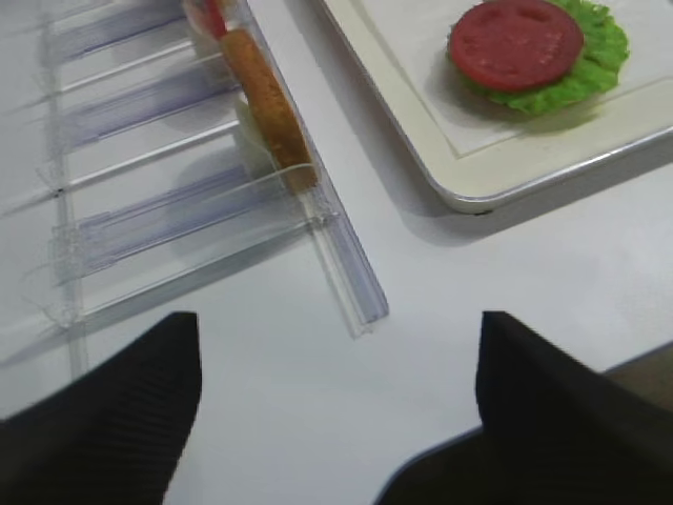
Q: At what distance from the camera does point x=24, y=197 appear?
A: roughly 14.7 in
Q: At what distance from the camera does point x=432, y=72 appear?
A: roughly 15.0 in
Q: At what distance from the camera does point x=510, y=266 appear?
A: roughly 11.6 in
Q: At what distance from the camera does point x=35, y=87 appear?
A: roughly 17.1 in
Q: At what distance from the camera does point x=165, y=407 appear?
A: roughly 3.9 in
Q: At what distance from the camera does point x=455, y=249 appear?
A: roughly 12.0 in
